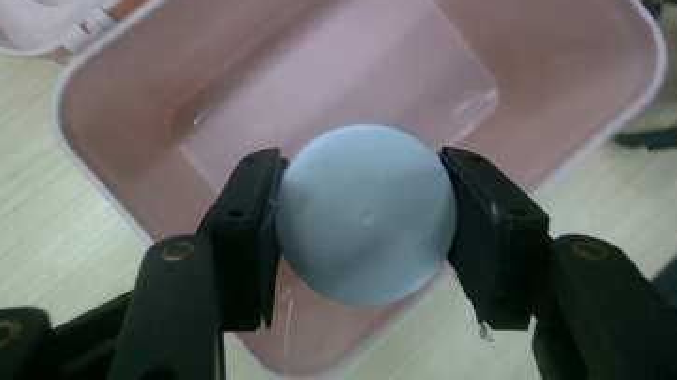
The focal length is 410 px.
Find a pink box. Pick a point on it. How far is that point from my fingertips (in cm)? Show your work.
Where the fingertips would meet: pixel (356, 181), depth ≈ 11.4 cm
Pink box: pixel (469, 36), depth ≈ 28.5 cm
Ahead = object depth − fingertip depth = 28.5 − 11.4 = 17.1 cm
Right of the fingertips ≈ 9.3 cm
Down from the fingertips ≈ -9.0 cm
Straight-line distance = √(ahead² + right² + down²) = √(17.1² + 9.3² + (-9.0)²) = 21.4 cm
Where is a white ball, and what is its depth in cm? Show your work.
Location: (367, 213)
Edge pixels: (366, 126), (366, 303)
Apparent size = 303 − 126 = 177 px
Physical size ≈ 3.9 cm
Depth = focal length × physical size ÷ apparent size = 410 × 3.9 ÷ 177 = 9.0 cm
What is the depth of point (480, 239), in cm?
7.9
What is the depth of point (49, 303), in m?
0.27
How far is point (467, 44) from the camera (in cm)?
29.2
